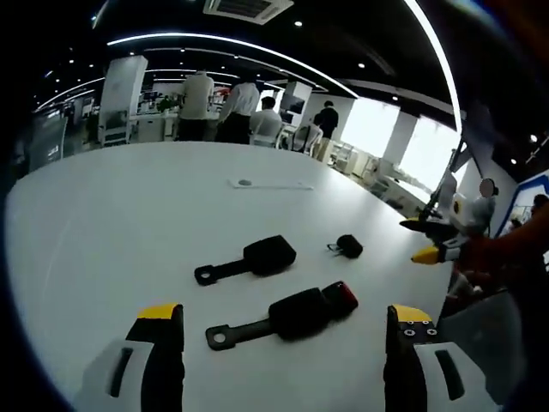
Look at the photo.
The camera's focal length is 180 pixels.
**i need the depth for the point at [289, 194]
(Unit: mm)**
Approximately 534 mm.

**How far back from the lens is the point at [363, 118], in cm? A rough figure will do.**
About 404 cm from the camera.

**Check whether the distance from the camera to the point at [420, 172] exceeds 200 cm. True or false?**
true

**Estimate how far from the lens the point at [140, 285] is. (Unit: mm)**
176 mm.

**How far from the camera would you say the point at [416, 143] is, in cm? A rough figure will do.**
Roughly 306 cm.

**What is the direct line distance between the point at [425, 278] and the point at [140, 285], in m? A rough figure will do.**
Just about 0.60 m.

